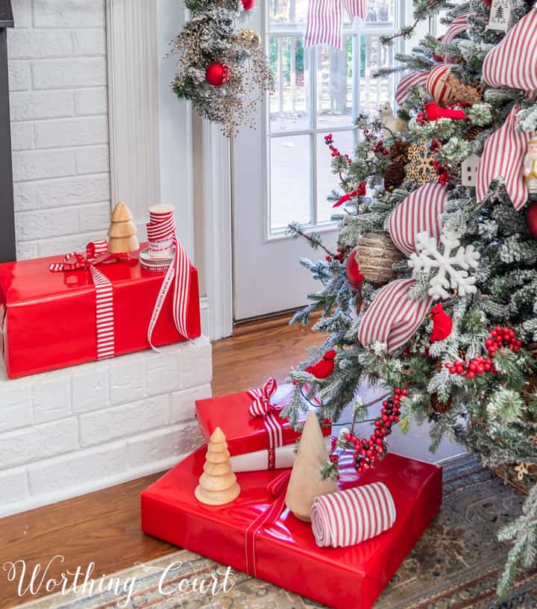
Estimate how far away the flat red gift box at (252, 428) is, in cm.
213.9
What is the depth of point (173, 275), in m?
2.211
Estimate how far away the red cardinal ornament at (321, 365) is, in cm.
204.3
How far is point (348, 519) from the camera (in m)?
1.776
